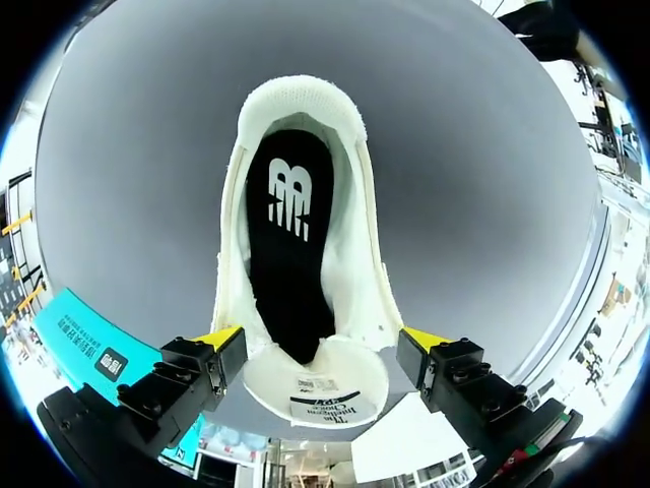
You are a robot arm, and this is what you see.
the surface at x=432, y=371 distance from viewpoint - 0.069 m
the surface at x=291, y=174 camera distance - 0.136 m
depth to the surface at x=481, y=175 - 0.180 m
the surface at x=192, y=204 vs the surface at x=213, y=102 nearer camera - the surface at x=213, y=102
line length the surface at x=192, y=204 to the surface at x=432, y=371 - 0.225 m
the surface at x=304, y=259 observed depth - 0.161 m
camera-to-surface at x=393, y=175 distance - 0.180 m
